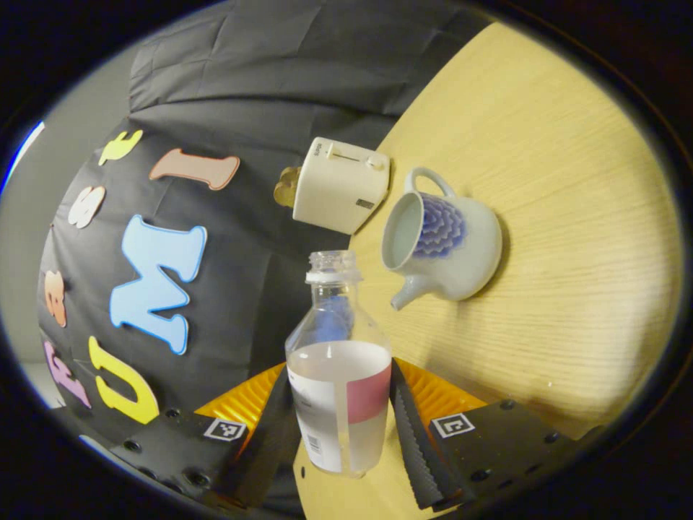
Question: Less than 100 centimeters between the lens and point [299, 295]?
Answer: Yes.

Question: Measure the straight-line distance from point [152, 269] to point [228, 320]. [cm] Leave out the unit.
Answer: 27.3

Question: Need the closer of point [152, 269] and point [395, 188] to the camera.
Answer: point [395, 188]

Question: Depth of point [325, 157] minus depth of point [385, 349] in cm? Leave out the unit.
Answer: 23.7

